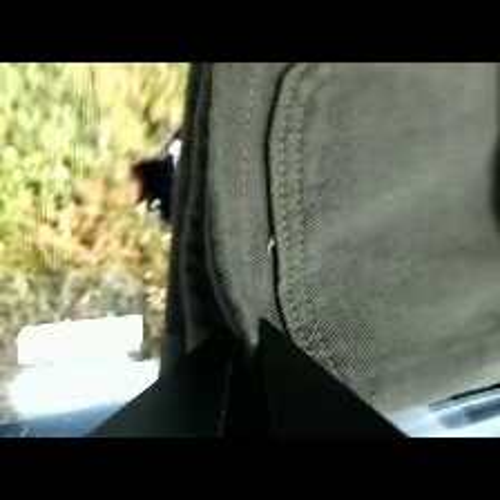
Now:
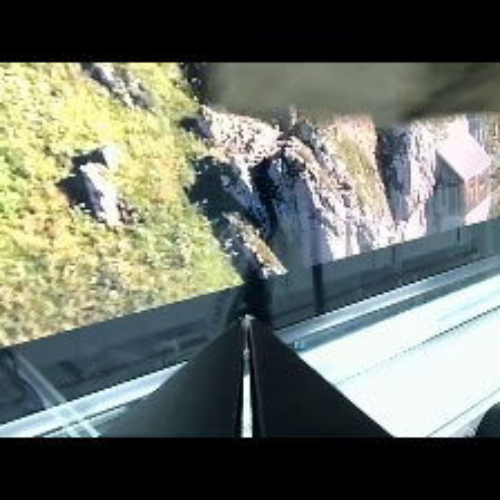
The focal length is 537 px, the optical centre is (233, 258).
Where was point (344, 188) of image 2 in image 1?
out of view
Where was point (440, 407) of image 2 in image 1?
out of view
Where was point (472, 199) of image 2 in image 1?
out of view
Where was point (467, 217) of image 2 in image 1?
out of view
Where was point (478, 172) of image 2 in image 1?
out of view
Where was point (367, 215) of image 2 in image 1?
out of view
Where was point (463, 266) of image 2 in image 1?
out of view
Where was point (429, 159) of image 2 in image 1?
out of view
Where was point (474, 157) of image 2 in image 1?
out of view
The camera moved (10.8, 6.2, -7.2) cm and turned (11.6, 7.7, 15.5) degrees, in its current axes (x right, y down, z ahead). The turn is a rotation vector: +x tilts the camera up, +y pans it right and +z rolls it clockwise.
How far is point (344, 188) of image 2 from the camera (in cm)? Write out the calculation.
In image 1: out of view, so can't triangulate
Depth ≈ 39.8 cm
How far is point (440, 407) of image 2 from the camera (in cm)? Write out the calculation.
In image 1: out of view, so can't triangulate
Depth ≈ 51.0 cm
